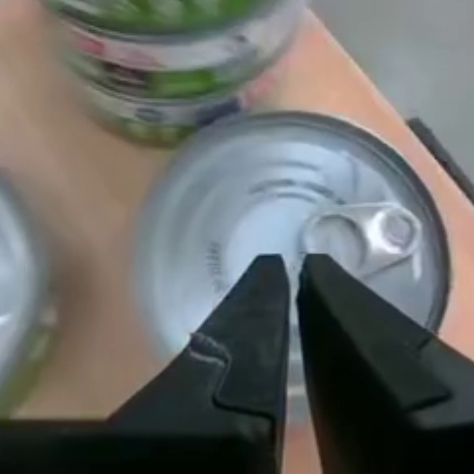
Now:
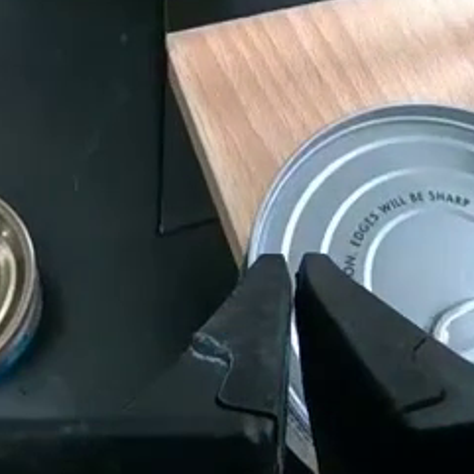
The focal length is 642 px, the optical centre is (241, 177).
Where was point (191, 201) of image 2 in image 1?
out of view
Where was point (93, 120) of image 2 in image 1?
out of view
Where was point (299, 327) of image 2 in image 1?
on the gripper
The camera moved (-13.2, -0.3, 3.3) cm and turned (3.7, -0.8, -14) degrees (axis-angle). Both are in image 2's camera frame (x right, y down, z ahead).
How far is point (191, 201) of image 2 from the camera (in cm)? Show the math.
Same point in image 1: out of view, so can't triangulate
Estimated depth ≈ 32.7 cm
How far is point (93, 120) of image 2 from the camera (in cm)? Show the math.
Same point in image 1: out of view, so can't triangulate
Estimated depth ≈ 34.0 cm
